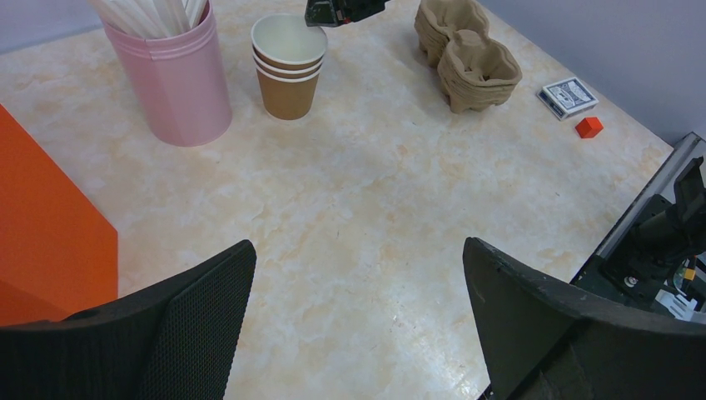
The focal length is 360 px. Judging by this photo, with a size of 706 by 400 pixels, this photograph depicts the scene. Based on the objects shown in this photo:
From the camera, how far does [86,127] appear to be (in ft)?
1.459

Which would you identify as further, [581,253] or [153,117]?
[581,253]

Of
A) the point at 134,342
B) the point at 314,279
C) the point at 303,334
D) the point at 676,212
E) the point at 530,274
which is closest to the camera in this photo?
the point at 134,342

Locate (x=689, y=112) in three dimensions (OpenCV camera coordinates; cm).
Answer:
(59.8, -15.7, 64.2)

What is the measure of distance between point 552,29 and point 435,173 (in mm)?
483

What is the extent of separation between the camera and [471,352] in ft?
1.290

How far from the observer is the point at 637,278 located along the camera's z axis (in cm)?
46.6

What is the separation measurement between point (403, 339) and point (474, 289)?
0.912ft

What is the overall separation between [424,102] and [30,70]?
0.551 metres

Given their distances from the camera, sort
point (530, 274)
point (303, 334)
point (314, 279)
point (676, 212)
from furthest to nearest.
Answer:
1. point (676, 212)
2. point (314, 279)
3. point (303, 334)
4. point (530, 274)

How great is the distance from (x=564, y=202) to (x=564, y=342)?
0.517m

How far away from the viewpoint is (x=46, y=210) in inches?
10.02

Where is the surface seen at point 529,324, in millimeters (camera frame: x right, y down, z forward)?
(44, 32, 92)

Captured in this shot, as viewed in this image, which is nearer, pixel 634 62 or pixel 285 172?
pixel 285 172

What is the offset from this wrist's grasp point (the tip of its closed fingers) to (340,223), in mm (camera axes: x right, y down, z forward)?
(-22, 10, 293)

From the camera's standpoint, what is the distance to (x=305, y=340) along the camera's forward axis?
1.210 ft

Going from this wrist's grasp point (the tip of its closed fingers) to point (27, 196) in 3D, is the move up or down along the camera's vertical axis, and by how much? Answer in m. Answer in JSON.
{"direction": "up", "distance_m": 0.022}

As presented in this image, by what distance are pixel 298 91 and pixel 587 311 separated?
16.61 inches

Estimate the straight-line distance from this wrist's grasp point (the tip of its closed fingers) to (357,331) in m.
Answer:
0.262

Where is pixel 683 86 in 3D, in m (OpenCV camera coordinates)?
(0.574, -0.201, 0.628)

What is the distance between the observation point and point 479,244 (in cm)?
13.3

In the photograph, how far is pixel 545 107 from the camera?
2.047 ft

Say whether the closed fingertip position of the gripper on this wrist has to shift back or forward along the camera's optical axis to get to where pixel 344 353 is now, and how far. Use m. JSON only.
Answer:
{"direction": "forward", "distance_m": 0.220}

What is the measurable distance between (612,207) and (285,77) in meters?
0.504

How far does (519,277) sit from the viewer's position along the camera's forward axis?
10.0 centimetres

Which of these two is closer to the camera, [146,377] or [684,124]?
[146,377]

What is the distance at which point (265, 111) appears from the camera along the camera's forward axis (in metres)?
0.509
